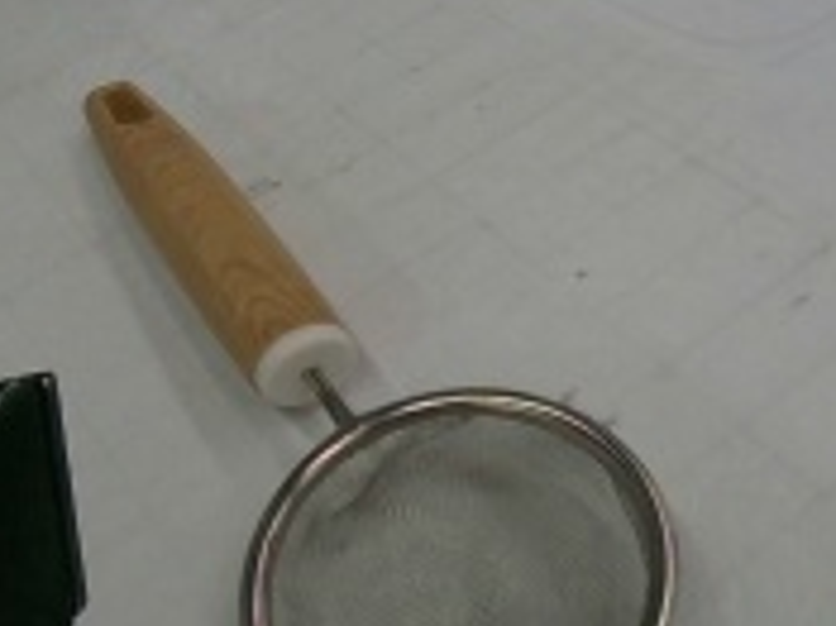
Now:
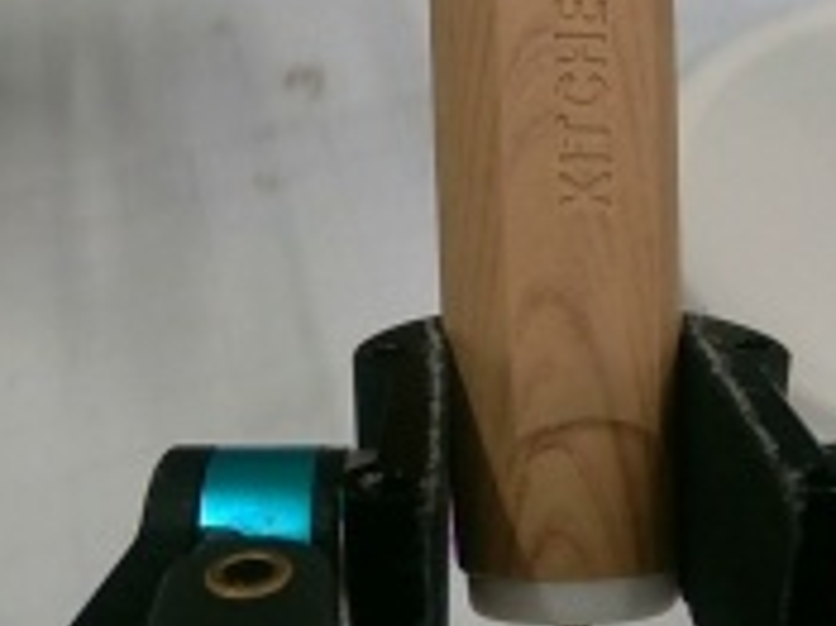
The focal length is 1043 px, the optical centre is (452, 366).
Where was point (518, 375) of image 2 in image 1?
moved
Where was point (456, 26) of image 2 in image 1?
moved
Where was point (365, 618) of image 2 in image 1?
on the gripper
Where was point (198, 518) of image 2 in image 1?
on the gripper
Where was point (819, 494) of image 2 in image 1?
on the gripper
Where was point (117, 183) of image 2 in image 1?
out of view
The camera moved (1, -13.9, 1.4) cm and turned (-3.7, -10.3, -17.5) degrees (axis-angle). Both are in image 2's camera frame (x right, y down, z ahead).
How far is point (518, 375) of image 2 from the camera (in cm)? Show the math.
Match in image 1: it moved, so can't triangulate
Estimated depth ≈ 8.2 cm
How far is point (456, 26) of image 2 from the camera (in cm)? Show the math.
Match in image 1: it moved, so can't triangulate
Estimated depth ≈ 8.7 cm
